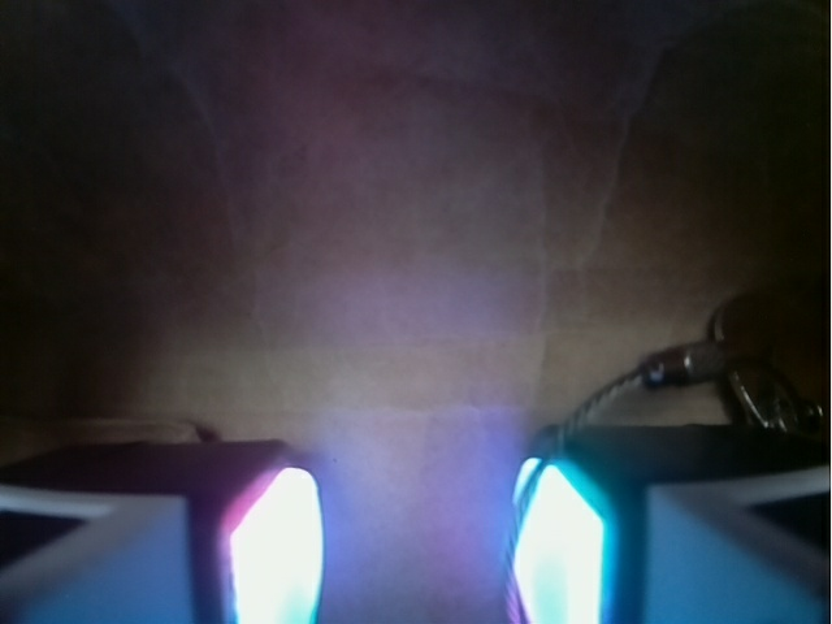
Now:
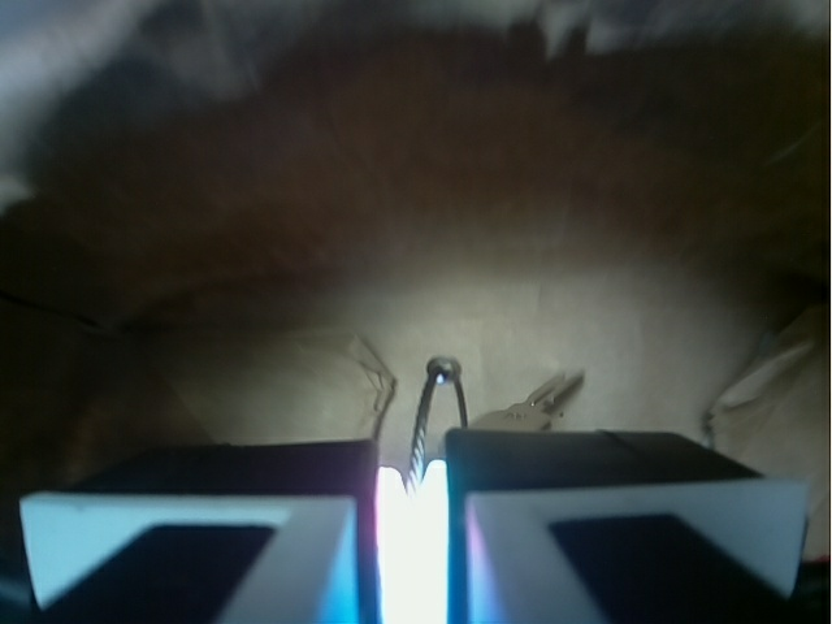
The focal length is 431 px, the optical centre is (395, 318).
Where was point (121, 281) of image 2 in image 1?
out of view
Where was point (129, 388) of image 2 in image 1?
out of view
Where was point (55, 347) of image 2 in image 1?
out of view
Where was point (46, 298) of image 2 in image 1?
out of view
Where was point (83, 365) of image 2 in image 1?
out of view
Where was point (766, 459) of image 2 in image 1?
out of view
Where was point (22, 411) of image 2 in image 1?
out of view
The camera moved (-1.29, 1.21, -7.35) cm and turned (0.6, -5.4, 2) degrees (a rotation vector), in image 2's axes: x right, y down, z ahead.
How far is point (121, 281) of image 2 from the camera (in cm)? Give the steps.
Same point in image 1: out of view, so can't triangulate
Depth ≈ 12.3 cm
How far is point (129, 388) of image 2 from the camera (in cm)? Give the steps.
Same point in image 1: out of view, so can't triangulate
Depth ≈ 14.8 cm
